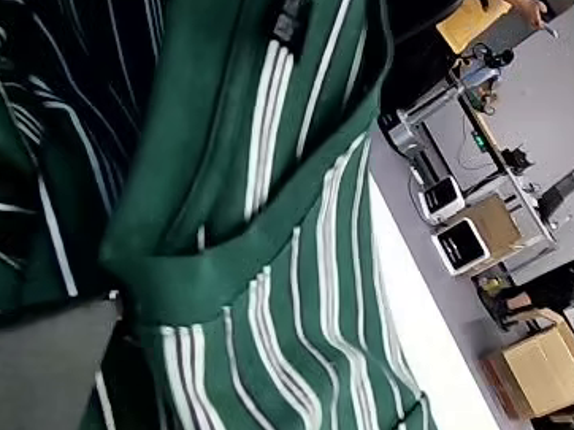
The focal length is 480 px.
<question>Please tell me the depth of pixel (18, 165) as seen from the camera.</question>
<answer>7.4 in</answer>
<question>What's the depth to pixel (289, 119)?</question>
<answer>5.4 in</answer>
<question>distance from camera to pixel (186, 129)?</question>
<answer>4.8 in</answer>
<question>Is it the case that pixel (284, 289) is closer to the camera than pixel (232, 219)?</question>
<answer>no</answer>
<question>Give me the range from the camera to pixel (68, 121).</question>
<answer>8.2 in</answer>
